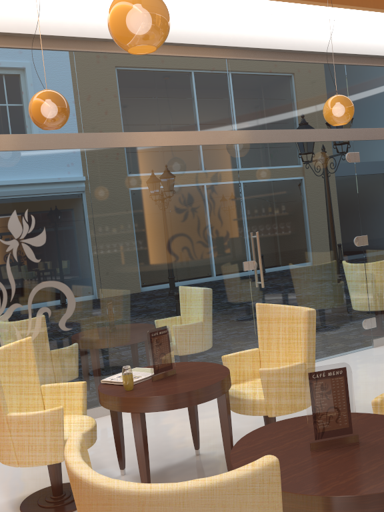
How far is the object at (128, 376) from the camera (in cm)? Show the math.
Edge pixels: (126, 365), (129, 390)
Physical size ~ 15.9 cm
Apparent size = sqrt((129 - 126)**2 + (390 - 365)**2) = 25 px
Focal length ~ 590 px
Distance from the camera = focal length * physical size / apparent size = 590 * 15.9 / 25 = 375.2 cm
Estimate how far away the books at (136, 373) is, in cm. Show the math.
Edge pixels: (105, 383), (151, 368)
Physical size ~ 33.1 cm
Apparent size = sqrt((151 - 105)**2 + (383 - 368)**2) = 48 px
Distance from the camera = focal length * physical size / apparent size = 590 * 33.1 / 48 = 406.9 cm
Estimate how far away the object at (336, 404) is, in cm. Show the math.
Edge pixels: (321, 370), (335, 448)
Physical size ~ 31.8 cm
Apparent size = sqrt((335 - 321)**2 + (448 - 370)**2) = 79 px
Distance from the camera = focal length * physical size / apparent size = 590 * 31.8 / 79 = 237.5 cm
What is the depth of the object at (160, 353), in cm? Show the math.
Edge pixels: (157, 328), (164, 377)
Physical size ~ 32.8 cm
Apparent size = sqrt((164 - 157)**2 + (377 - 328)**2) = 49 px
Distance from the camera = focal length * physical size / apparent size = 590 * 32.8 / 49 = 394.9 cm
